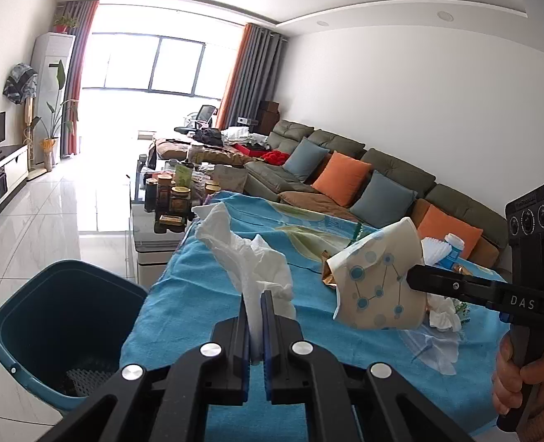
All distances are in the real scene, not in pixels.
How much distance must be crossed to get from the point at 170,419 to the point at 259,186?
7.090ft

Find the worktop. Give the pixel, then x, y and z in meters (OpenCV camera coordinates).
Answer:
(210, 290), at (-0.063, 0.072, 0.251)

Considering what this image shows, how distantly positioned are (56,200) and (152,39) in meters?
3.440

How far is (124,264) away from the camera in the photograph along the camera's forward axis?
122.1 cm

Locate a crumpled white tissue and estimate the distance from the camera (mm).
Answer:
(248, 256), 136 mm

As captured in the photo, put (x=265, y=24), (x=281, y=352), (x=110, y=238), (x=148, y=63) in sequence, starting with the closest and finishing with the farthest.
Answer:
1. (x=281, y=352)
2. (x=110, y=238)
3. (x=265, y=24)
4. (x=148, y=63)

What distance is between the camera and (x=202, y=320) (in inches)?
8.33

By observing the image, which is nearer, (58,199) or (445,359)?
(445,359)

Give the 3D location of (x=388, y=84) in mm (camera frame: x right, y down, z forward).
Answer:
(1107, -1295, 1967)

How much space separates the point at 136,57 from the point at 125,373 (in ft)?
15.895

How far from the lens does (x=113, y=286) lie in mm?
285

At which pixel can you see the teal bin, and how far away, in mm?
(58, 323), 229 mm

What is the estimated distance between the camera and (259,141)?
290.8 cm

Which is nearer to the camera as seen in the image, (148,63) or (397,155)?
(397,155)

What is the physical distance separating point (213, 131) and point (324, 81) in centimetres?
146.5

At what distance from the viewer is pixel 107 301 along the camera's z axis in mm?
281

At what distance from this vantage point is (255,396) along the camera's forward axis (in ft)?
0.497

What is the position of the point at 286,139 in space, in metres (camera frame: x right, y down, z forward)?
(0.175, -0.919, 2.784)

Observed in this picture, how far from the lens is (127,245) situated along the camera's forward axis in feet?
4.533

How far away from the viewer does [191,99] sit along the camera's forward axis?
413.6 centimetres
